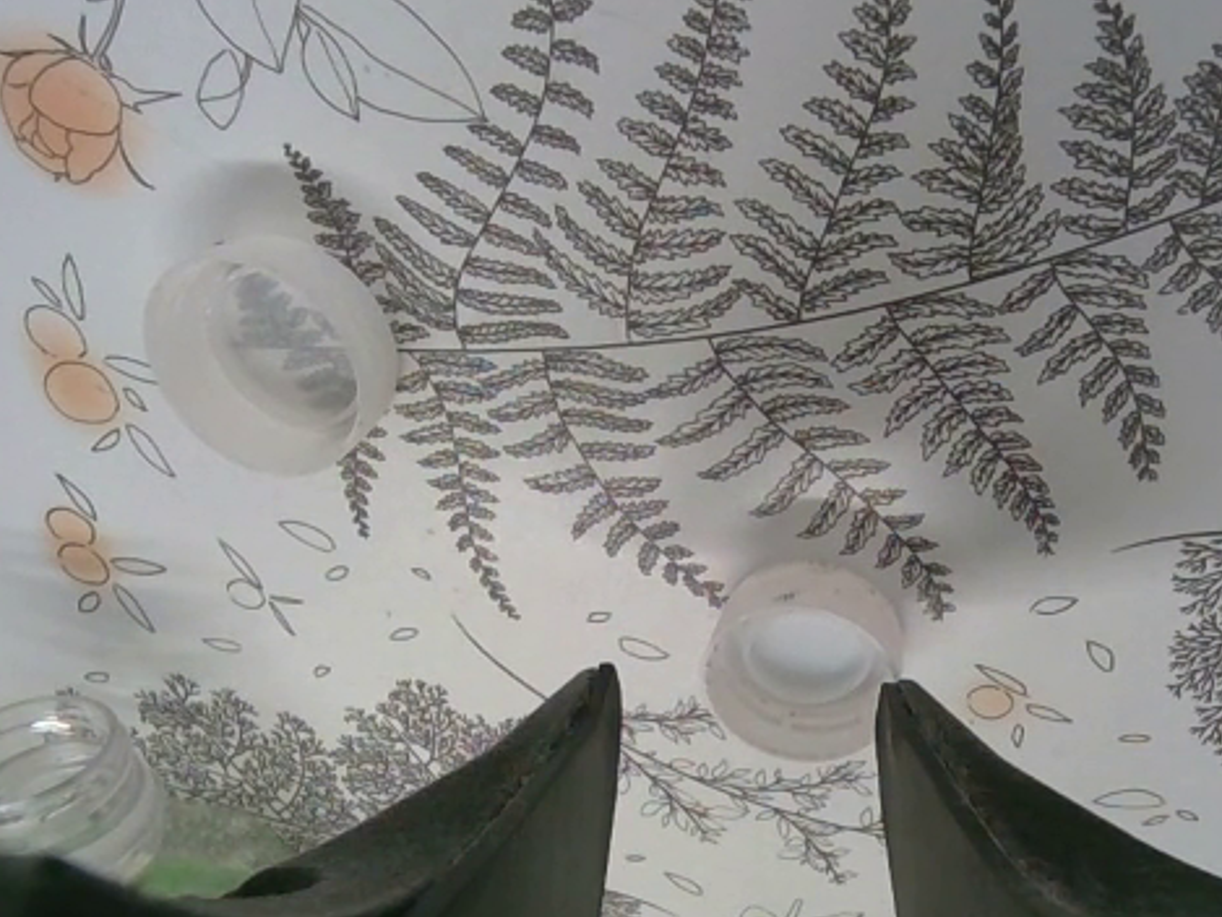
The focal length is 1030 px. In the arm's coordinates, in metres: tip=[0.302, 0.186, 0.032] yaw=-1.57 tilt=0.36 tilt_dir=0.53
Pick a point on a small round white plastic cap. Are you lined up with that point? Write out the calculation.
Small round white plastic cap: at (269, 345)
Going straight down, the gripper lands at: (769, 621)
Offset right in the picture ≈ -0.077 m
Offset up in the picture ≈ 0.041 m
Picture right, in the arm's axes = (cos(yaw), sin(yaw)) = (cos(-1.57), sin(-1.57)) = (0.001, -1.000)
Picture up, in the arm's axes = (-sin(yaw), cos(yaw)) = (1.000, 0.001)
Move = offset right × picture right + offset up × picture up = -0.077 × (0.001, -1.000) + 0.041 × (1.000, 0.001) = (0.041, 0.077) m
Target = tip + move = (0.302, 0.186) + (0.041, 0.077) = (0.343, 0.263) m
Length of the move = √(0.041² + 0.077²) = 0.087 m
Lined up (within 0.02 m)? 0.087 ≥ 0.02, so no
